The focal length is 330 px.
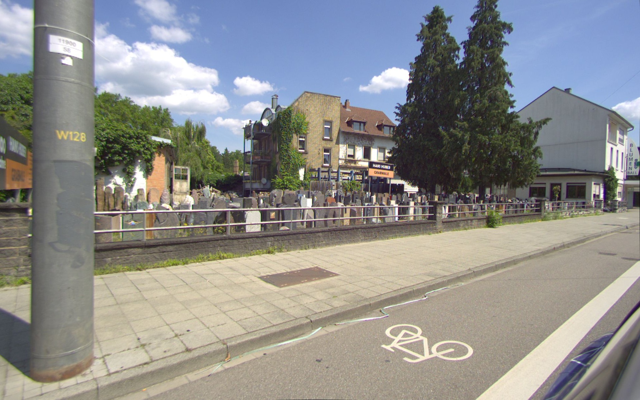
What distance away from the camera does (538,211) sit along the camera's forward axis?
17.2 meters

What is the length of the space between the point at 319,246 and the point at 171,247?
3.29m

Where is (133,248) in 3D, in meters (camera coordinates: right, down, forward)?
(-2.88, 0.80, 5.24)

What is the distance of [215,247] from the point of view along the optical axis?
20.1 ft

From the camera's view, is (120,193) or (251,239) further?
(120,193)

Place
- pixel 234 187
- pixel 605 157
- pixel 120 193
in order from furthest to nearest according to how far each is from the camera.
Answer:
pixel 234 187
pixel 605 157
pixel 120 193

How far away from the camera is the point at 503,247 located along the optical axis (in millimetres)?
8519

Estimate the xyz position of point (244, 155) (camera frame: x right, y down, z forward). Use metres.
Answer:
(-9.42, -5.15, 43.59)

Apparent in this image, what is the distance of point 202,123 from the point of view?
44.1 metres

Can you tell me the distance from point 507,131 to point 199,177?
116 ft

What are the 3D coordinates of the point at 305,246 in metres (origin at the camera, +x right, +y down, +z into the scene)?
(-0.23, 1.10, 7.48)

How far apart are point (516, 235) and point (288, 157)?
27853mm

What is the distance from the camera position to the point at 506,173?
908 inches

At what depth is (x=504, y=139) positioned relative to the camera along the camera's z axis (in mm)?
21736

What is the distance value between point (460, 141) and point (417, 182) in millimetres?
9648

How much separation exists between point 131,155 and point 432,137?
20.9m

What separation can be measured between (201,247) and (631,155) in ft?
176

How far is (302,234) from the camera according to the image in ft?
24.2

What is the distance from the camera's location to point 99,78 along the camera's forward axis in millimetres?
2632

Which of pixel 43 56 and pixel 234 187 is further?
pixel 234 187

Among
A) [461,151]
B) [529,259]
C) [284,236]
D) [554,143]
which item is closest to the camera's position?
[284,236]

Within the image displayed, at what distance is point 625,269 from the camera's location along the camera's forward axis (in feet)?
22.3

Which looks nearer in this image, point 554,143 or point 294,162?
point 294,162
